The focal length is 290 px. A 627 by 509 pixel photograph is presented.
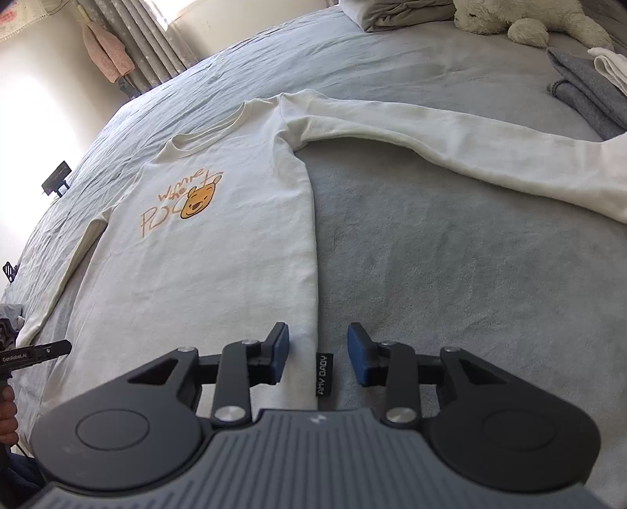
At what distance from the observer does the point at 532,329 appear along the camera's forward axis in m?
0.120

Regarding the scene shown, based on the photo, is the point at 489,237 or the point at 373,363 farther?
the point at 489,237

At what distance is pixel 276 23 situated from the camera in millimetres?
1782

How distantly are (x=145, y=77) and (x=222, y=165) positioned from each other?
8.776ft

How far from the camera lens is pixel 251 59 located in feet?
2.311

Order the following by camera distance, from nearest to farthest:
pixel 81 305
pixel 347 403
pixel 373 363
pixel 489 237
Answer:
pixel 373 363 < pixel 347 403 < pixel 489 237 < pixel 81 305

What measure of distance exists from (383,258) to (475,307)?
65mm

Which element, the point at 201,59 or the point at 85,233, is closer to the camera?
the point at 85,233

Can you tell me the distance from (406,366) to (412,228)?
12.4 cm

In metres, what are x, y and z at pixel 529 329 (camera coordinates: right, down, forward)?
(0.113, 0.037, 0.121)

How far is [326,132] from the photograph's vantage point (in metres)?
0.259

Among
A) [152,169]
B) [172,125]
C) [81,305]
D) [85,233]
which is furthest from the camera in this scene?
[172,125]

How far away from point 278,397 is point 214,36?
2742 millimetres

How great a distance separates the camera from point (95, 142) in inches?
46.32

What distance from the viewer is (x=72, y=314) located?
0.281 metres

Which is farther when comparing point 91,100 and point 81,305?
point 91,100

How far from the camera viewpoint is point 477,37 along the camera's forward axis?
33.2cm

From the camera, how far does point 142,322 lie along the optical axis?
0.736ft

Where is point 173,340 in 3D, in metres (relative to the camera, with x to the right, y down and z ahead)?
(-0.109, 0.062, 0.199)

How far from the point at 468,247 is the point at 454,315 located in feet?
0.151

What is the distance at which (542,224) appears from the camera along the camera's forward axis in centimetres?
14.8

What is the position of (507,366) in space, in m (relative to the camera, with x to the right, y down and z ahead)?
(0.096, 0.054, 0.116)

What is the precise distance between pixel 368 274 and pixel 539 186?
0.466 ft
